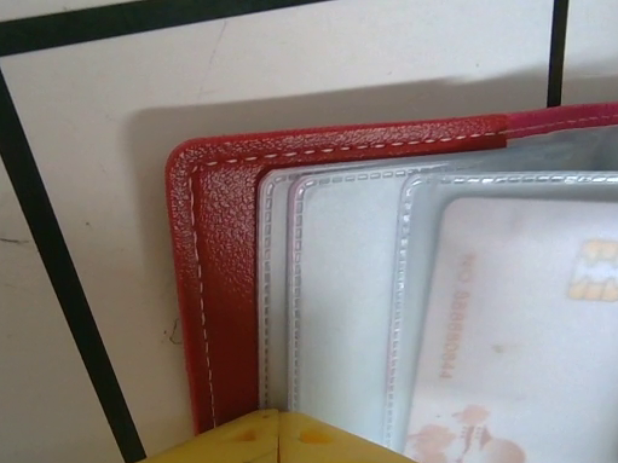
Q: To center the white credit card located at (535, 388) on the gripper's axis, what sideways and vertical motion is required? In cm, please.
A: right by 5.1, up by 0.8
